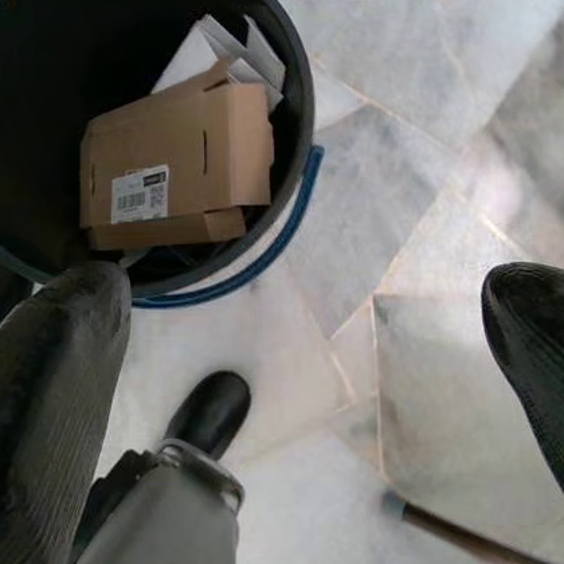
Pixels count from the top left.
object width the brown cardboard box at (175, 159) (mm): 144
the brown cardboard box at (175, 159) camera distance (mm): 503
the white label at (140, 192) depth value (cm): 54
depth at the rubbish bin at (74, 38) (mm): 489
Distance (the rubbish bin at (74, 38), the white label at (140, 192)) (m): 0.15
